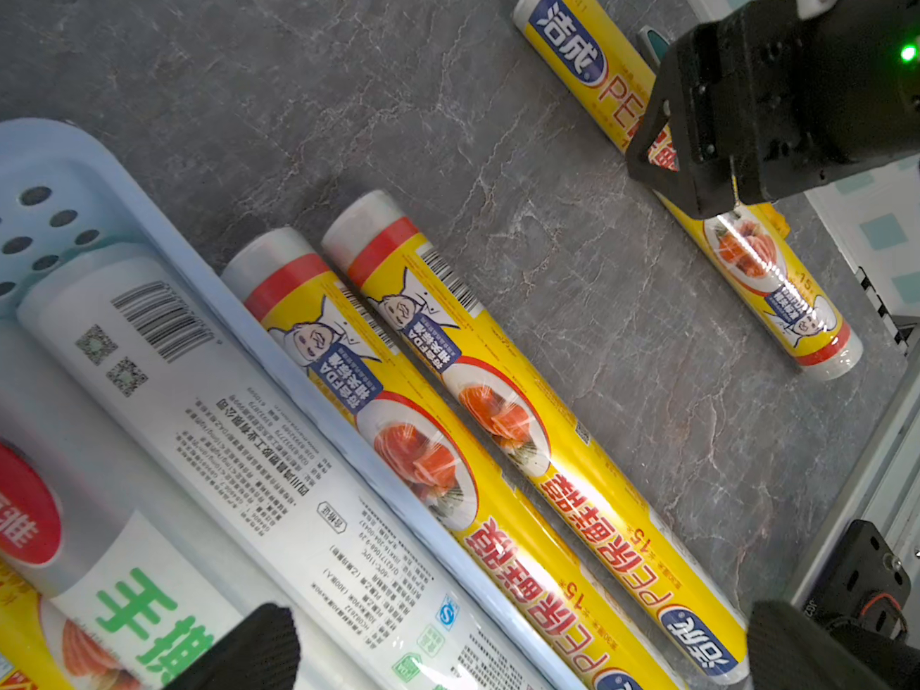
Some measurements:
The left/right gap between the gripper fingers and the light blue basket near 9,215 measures 14.5 centimetres to the left.
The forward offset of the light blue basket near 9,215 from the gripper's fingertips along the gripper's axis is 7.8 centimetres.
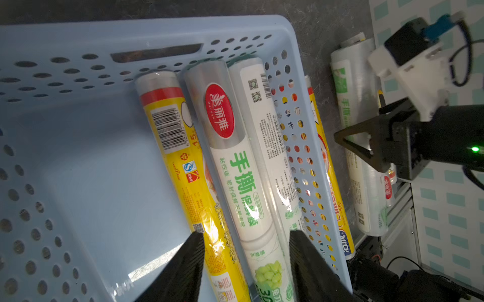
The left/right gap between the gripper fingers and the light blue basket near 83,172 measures 14.9 centimetres to the left.
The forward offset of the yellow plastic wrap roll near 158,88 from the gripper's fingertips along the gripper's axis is 9.8 centimetres.
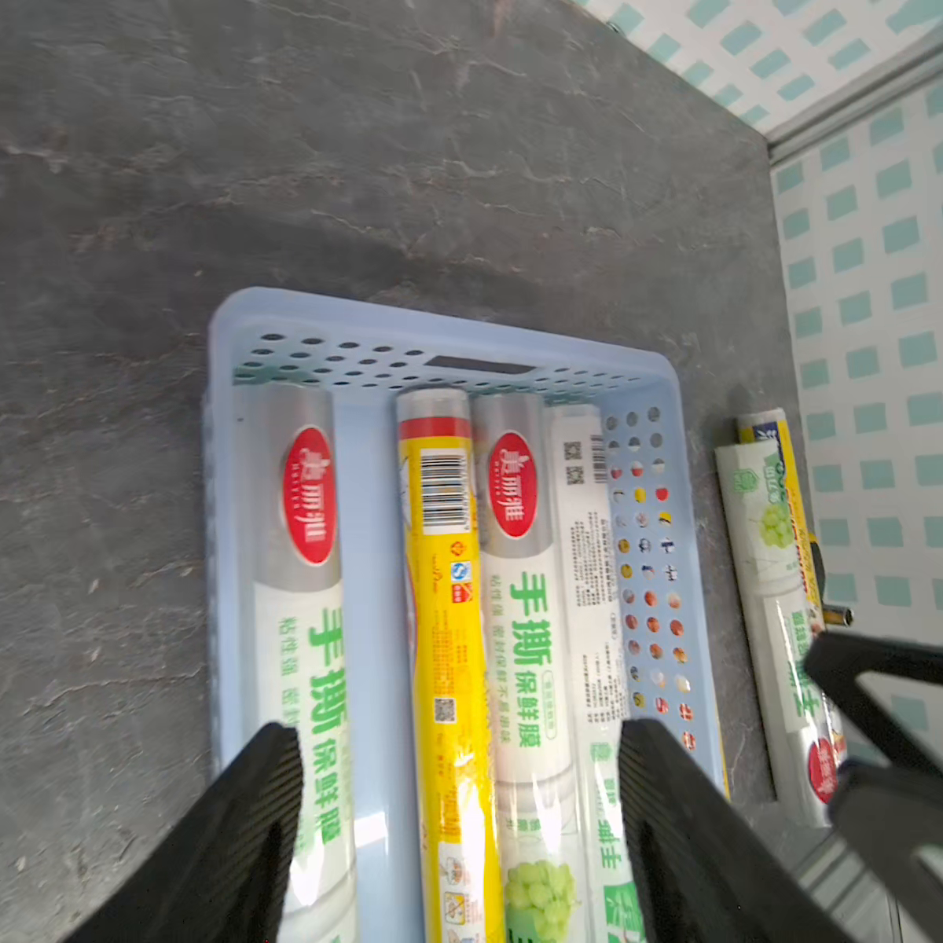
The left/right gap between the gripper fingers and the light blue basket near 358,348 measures 3.6 centimetres to the left.
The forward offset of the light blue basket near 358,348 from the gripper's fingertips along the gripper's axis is 14.6 centimetres.
